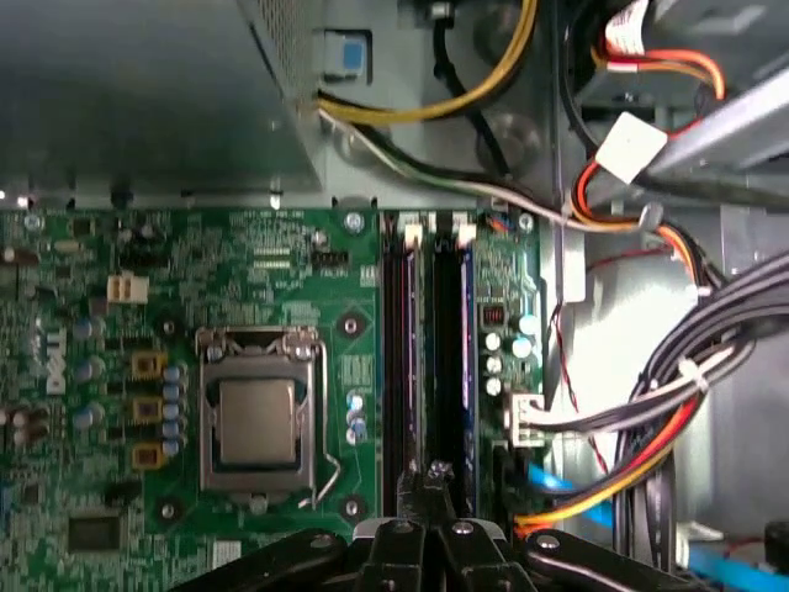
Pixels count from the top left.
Which of the silver processor socket at (257, 421) and the grey metal power-supply box at (149, 86) is at the front, depth-wise? I'd say the grey metal power-supply box.
Set the gripper width for the silver processor socket at (257, 421): how wide is it in centimeters? Something like 3.1 centimetres.
